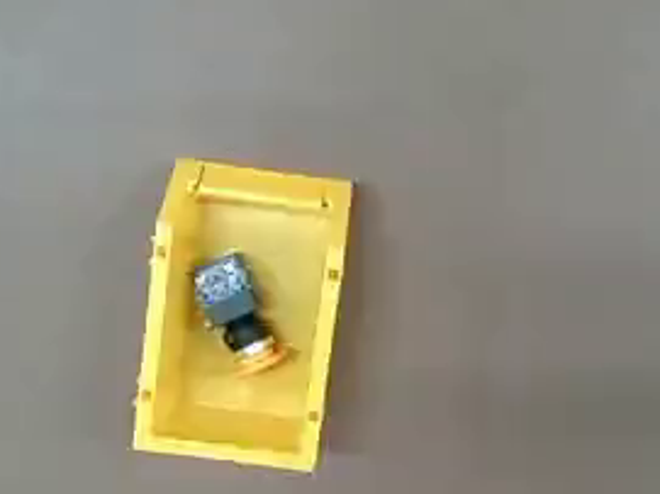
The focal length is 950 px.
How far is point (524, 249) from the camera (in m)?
0.649
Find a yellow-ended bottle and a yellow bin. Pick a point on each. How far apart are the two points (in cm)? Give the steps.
Yellow-ended bottle: at (227, 293), depth ≈ 61.3 cm
Yellow bin: at (237, 422), depth ≈ 63.3 cm
Gap across the image ≈ 8.6 cm
Depth gap = 63.3 − 61.3 = 2.0 cm
Distance = √(gap across the image² + depth gap²) = √(8.6² + 2.0²) = 8.8 cm
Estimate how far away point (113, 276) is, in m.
0.644
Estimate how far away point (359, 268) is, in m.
0.647
